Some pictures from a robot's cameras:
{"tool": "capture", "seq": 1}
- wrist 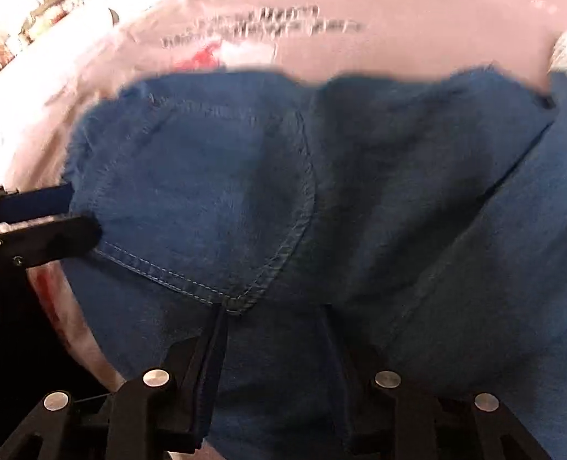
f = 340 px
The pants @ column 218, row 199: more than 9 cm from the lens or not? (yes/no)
Yes.
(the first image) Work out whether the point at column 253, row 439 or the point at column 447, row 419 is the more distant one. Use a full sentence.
Comparing the point at column 447, row 419 and the point at column 253, row 439, the more distant object is the point at column 253, row 439.
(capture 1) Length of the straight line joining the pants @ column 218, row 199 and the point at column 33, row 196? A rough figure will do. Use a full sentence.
The estimated distance from the point at column 33, row 196 to the pants @ column 218, row 199 is 12 cm.
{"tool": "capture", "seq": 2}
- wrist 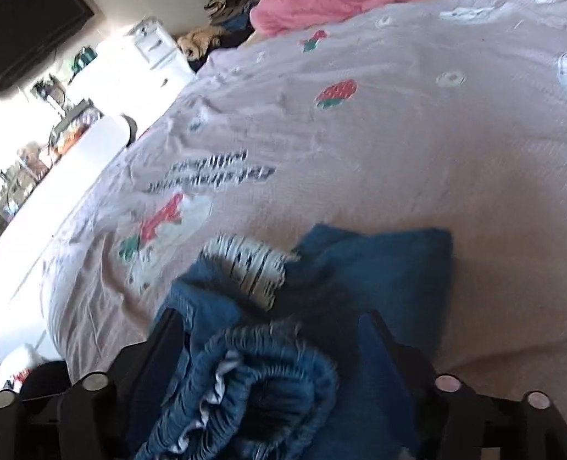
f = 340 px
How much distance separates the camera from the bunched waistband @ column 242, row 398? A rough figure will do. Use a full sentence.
In this image, the depth of the bunched waistband @ column 242, row 398 is roughly 13 cm.
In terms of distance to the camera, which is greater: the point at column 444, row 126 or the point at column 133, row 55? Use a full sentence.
Of the pair the point at column 444, row 126 and the point at column 133, row 55, the one farther out is the point at column 133, row 55.
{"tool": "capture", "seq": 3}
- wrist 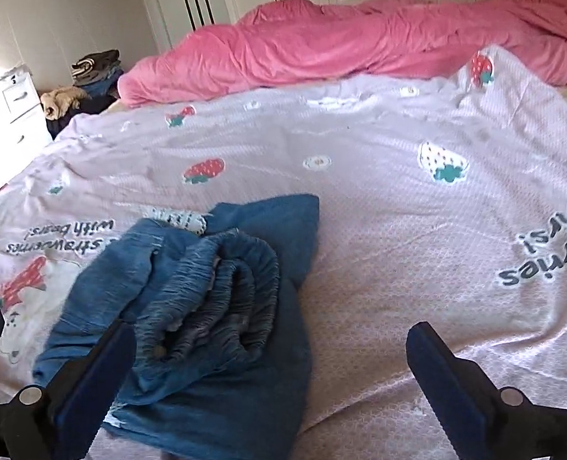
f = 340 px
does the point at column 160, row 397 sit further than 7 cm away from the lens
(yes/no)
Yes.
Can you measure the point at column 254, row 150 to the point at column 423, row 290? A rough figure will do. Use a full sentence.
The Euclidean distance from the point at column 254, row 150 to the point at column 423, row 290 measures 31 cm.
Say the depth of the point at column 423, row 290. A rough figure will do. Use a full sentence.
The distance between the lens and the point at column 423, row 290 is 23 cm.
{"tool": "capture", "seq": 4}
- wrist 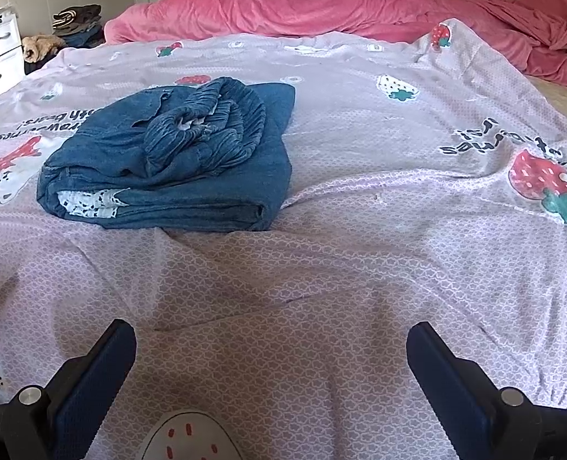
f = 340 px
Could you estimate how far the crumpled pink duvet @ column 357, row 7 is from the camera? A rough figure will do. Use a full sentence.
The crumpled pink duvet @ column 357, row 7 appears at a camera distance of 72 cm.
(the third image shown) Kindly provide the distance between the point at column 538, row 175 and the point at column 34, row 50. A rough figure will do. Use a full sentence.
Measured point to point, the point at column 538, row 175 and the point at column 34, row 50 are 245 cm apart.
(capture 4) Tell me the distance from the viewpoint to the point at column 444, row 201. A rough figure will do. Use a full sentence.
The point at column 444, row 201 sits 23 cm from the camera.
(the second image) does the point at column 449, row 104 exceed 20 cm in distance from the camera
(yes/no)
Yes.
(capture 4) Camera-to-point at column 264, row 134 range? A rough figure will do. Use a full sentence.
Along the camera's viewing axis, the point at column 264, row 134 is 27 cm out.
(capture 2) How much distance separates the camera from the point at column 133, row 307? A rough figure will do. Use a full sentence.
Looking through the camera, the point at column 133, row 307 is about 33 cm away.
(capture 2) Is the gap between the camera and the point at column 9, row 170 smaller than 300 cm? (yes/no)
Yes.
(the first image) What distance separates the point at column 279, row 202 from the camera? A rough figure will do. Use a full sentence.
The z-distance from the camera to the point at column 279, row 202 is 13 cm.
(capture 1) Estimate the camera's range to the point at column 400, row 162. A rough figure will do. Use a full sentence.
The estimated depth of the point at column 400, row 162 from the camera is 12 cm.
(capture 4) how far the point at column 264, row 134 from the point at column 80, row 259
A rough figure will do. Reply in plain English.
Straight-line distance, the point at column 264, row 134 to the point at column 80, row 259: 17 cm.
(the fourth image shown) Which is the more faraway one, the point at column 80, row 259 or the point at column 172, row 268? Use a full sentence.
Of the point at column 80, row 259 and the point at column 172, row 268, the one with the larger depth is the point at column 80, row 259.
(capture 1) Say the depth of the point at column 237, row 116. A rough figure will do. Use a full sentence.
The point at column 237, row 116 appears at a camera distance of 16 cm.
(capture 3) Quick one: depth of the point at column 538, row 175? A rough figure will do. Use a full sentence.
Looking through the camera, the point at column 538, row 175 is about 28 cm away.
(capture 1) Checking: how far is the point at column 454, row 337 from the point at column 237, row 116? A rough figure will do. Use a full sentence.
Measured in 3D, the distance from the point at column 454, row 337 to the point at column 237, row 116 is 13 cm.
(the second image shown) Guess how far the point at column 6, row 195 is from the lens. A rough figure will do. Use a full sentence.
The estimated depth of the point at column 6, row 195 from the camera is 118 cm.
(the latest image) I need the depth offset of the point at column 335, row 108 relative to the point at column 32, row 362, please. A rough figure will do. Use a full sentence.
The distance from the camera to the point at column 335, row 108 exceeds that to the point at column 32, row 362 by 22 cm.
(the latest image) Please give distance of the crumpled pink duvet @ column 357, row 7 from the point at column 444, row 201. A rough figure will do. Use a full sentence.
distance from the crumpled pink duvet @ column 357, row 7 to the point at column 444, row 201 is roughly 75 cm
